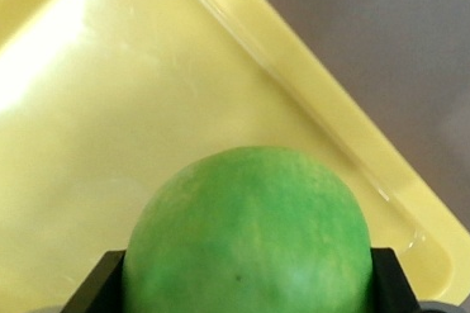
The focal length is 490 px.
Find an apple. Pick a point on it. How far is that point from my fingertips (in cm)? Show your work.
Where the fingertips would meet: at (249, 265), depth ~ 16.4 cm
Apple: at (248, 256), depth ~ 12.2 cm
Ahead = object depth - fingertip depth = 12.2 - 16.4 = -4.2 cm
Right of the fingertips ~ 0.3 cm
Down from the fingertips ~ -1.7 cm
Total distance = sqrt(ahead**2 + right**2 + down**2) = sqrt((-4.2)**2 + 0.3**2 + (-1.7)**2) = 4.5 cm
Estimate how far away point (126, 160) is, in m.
0.234
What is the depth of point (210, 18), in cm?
20.6
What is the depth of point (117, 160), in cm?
23.4
